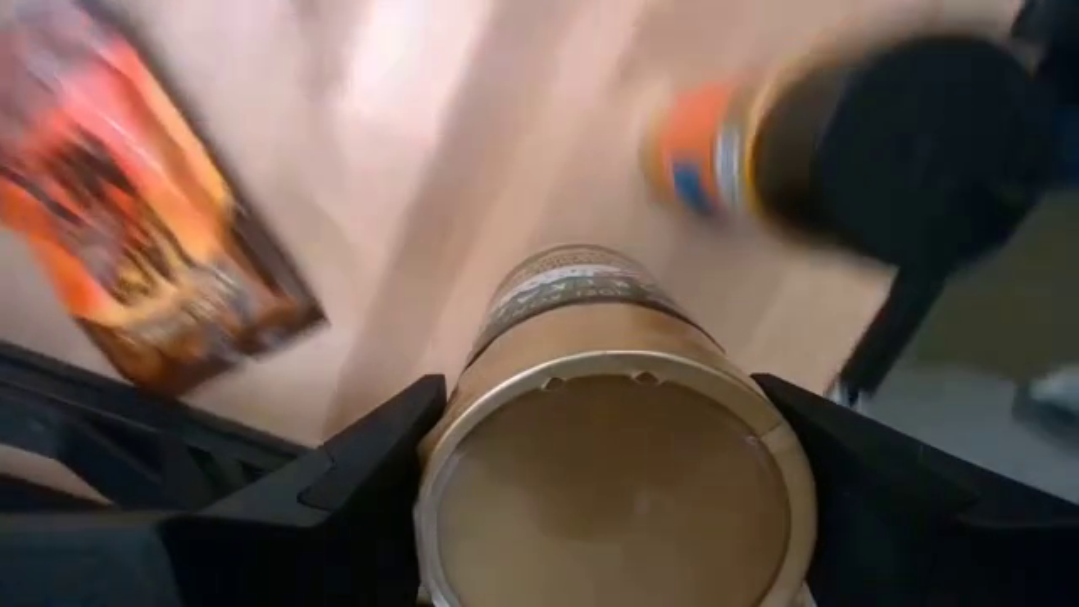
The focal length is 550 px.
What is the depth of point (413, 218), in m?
0.195
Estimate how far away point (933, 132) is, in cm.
8.8
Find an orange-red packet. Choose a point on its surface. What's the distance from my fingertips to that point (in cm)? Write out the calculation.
Where the fingertips would meet: at (594, 404), depth ≈ 11.0 cm
Orange-red packet: at (181, 289), depth ≈ 18.9 cm
Forward = object depth − fingertip depth = 18.9 − 11.0 = 7.9 cm
Right of the fingertips ≈ -13.6 cm
Down from the fingertips ≈ -2.6 cm
Distance = √(forward² + right² + down²) = √(7.9² + (-13.6)² + (-2.6)²) = 15.9 cm
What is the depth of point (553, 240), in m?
0.201
